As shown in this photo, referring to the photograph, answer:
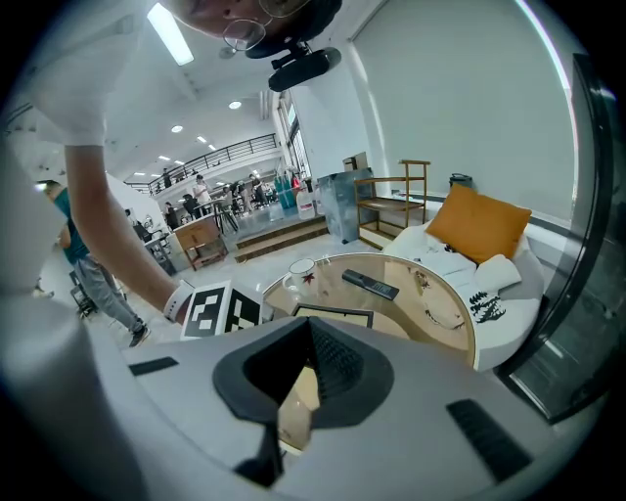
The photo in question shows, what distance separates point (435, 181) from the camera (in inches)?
42.29

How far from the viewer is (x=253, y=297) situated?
0.544ft

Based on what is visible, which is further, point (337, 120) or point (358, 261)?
point (337, 120)

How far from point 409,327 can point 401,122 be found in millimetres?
1778

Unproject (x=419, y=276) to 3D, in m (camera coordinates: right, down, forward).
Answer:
(0.333, 0.099, 0.404)

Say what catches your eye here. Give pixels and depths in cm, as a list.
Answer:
- white mug (299, 274): 39.4 cm

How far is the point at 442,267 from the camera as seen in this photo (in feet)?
2.166

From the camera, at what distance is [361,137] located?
1.510 metres

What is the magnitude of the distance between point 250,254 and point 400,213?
198.9 cm

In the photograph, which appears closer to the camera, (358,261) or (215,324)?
(215,324)

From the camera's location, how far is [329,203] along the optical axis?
1.811 m

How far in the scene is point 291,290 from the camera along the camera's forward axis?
1.373 feet

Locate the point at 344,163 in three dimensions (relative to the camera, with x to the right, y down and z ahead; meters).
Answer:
(0.443, -1.175, 1.944)

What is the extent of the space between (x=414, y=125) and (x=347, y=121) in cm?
92.6

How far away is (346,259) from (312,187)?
2596 mm

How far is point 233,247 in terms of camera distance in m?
2.534

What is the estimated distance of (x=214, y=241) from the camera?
2.179 meters

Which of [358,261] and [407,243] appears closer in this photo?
[358,261]
